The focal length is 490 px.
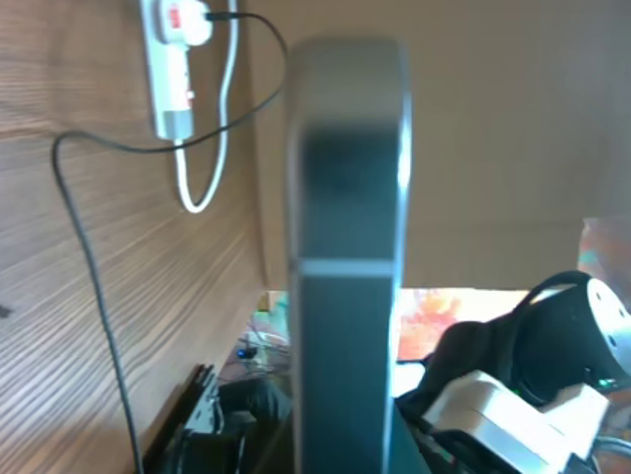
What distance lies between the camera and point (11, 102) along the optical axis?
344 millimetres

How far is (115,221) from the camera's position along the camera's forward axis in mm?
477

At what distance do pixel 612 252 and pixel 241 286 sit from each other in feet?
7.23

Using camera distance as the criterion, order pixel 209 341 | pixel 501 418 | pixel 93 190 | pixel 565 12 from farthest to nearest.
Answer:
pixel 565 12 > pixel 209 341 > pixel 93 190 > pixel 501 418

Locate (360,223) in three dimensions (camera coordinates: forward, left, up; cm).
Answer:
(4.7, -0.4, 0.1)

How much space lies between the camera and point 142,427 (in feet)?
1.74

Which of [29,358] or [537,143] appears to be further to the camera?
[537,143]

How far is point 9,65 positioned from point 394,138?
1.257 ft

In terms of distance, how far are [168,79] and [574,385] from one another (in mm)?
485

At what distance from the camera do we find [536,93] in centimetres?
87.1

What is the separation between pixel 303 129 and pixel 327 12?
93.2 cm

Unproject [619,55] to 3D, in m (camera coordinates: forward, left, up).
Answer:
(0.838, -0.543, 0.324)

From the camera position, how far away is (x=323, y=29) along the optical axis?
89.7cm

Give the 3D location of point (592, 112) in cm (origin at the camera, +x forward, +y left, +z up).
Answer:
(86.6, -50.8, 22.8)

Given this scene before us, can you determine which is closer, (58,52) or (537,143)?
(58,52)

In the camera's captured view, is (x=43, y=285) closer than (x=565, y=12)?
Yes

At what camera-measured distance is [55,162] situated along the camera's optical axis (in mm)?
389

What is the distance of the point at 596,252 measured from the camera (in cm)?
237.8

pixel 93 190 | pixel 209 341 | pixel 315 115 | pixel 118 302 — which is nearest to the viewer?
pixel 315 115

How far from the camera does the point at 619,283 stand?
2.41 meters

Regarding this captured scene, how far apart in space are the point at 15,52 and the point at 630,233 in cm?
267.0

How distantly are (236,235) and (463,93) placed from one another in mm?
485

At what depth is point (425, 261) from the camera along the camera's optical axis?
985 millimetres
